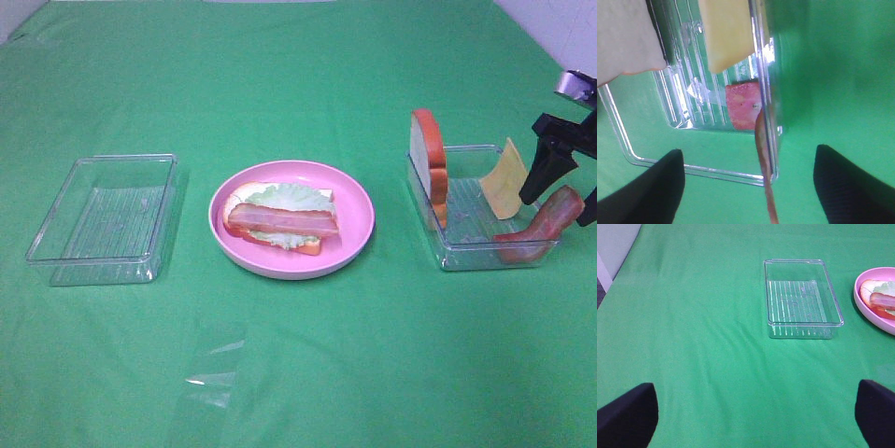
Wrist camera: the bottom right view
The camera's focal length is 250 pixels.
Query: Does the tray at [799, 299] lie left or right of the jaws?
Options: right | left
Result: right
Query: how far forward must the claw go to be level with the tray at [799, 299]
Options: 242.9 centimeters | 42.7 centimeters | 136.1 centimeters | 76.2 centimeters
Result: 42.7 centimeters
